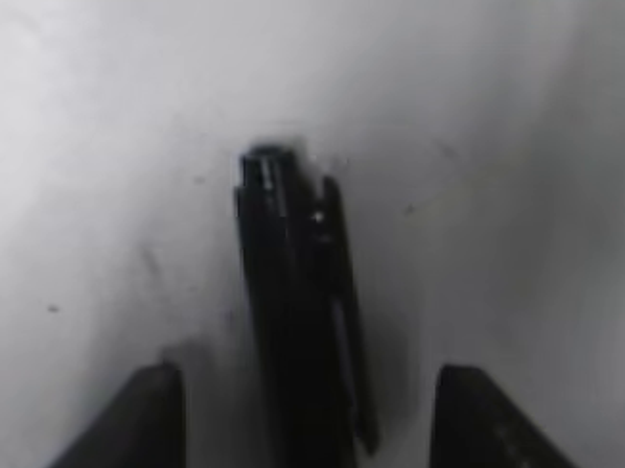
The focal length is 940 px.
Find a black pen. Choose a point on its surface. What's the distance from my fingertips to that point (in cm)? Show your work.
Where the fingertips would meet: pixel (306, 458), depth ≈ 12.0 cm
Black pen: pixel (292, 227), depth ≈ 13.4 cm
Forward = object depth − fingertip depth = 13.4 − 12.0 = 1.4 cm
Right of the fingertips ≈ -0.2 cm
Down from the fingertips ≈ -2.9 cm
Total distance = √(forward² + right² + down²) = √(1.4² + (-0.2)² + (-2.9)²) = 3.2 cm
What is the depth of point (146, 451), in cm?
9.5
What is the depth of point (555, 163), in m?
0.14
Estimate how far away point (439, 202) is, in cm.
14.0
